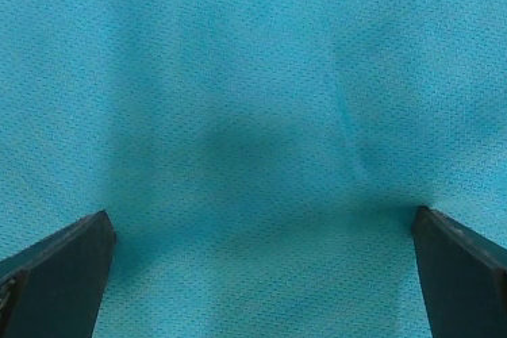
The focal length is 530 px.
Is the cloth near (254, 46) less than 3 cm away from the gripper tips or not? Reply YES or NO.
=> NO
